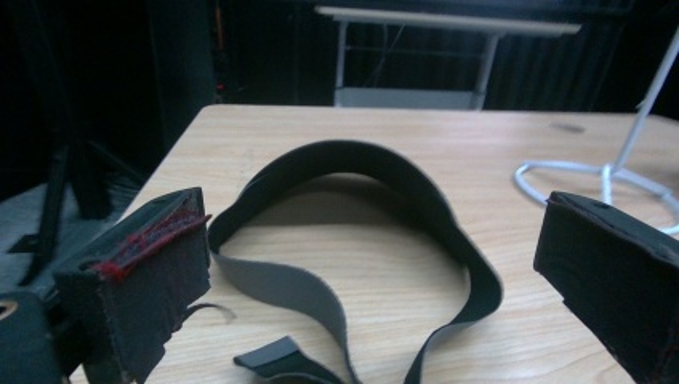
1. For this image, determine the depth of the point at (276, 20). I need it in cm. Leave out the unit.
156.0
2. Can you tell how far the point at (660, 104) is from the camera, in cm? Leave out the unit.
129.2
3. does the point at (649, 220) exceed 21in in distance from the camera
No
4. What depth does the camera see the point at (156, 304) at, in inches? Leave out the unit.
2.6
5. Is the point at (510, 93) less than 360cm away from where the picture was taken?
Yes
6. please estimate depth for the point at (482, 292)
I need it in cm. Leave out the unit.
19.2
